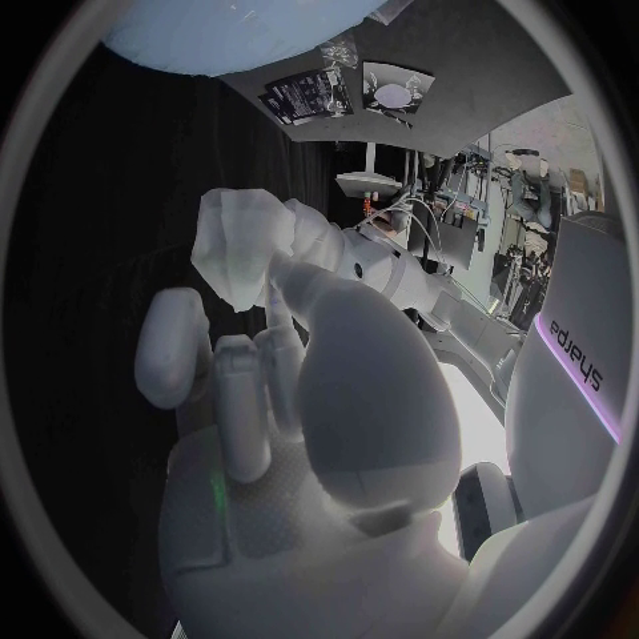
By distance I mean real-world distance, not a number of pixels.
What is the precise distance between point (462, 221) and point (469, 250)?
197 mm

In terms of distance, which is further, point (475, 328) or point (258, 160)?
point (258, 160)

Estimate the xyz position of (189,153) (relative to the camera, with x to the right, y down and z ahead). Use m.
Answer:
(-0.470, -0.498, 0.462)

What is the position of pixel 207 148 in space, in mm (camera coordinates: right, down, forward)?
(-446, -566, 529)

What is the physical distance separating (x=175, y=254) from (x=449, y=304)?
88.5 cm

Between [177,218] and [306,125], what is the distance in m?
0.525

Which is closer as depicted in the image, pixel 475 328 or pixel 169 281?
pixel 475 328

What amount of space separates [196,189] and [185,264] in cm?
24.5

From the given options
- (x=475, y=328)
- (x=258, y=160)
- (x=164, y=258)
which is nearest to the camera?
(x=475, y=328)

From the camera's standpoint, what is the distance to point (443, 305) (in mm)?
383

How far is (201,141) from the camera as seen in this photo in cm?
49.3

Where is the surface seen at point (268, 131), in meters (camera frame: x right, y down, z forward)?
(-0.298, -0.966, 0.882)

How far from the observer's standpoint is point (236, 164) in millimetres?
723

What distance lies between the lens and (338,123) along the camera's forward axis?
421 millimetres

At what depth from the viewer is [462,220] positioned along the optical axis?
3.506 feet

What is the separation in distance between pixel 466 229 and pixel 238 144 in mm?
1656

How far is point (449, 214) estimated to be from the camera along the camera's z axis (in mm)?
1109

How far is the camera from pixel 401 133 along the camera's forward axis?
40.6 cm

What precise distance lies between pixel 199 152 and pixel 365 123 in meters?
0.620

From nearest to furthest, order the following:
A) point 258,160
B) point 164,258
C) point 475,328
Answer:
point 475,328 → point 164,258 → point 258,160

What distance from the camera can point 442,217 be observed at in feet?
3.710

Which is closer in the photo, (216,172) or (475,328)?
(475,328)

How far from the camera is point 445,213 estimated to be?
1119mm
